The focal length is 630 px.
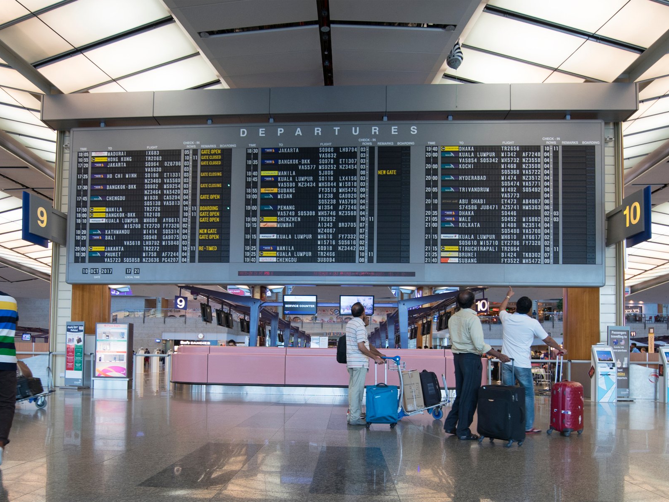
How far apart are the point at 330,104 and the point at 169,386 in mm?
6865

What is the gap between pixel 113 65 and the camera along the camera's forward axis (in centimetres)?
1045

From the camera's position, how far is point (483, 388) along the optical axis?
20.9 ft

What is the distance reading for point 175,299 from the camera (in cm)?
2451

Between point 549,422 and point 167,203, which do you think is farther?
point 167,203

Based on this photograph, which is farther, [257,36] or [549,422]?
[257,36]

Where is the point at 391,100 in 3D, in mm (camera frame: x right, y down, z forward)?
(960, -2520, 10562)

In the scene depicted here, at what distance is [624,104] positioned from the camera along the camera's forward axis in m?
10.2

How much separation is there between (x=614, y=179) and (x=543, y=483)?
8313 mm

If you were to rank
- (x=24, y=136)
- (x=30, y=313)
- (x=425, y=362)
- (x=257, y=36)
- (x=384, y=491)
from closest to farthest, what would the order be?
(x=384, y=491) → (x=257, y=36) → (x=425, y=362) → (x=24, y=136) → (x=30, y=313)

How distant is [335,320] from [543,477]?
43290 mm

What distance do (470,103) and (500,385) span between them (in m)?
5.60

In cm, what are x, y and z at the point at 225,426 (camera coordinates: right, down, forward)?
(-121, 194, 697)

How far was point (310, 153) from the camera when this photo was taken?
33.2 feet

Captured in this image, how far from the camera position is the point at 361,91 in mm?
10601

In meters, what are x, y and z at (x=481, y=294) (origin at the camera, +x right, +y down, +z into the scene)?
(6.39, 1.91, 27.63)

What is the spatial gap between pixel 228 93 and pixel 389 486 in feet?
26.7

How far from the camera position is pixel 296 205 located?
9984 mm

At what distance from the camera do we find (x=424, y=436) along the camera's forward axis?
659cm

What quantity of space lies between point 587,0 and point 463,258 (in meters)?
3.91

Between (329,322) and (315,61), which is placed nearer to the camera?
(315,61)

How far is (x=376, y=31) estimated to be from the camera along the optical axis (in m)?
9.24

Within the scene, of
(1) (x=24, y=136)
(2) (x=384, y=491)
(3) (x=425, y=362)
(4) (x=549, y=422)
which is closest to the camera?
(2) (x=384, y=491)
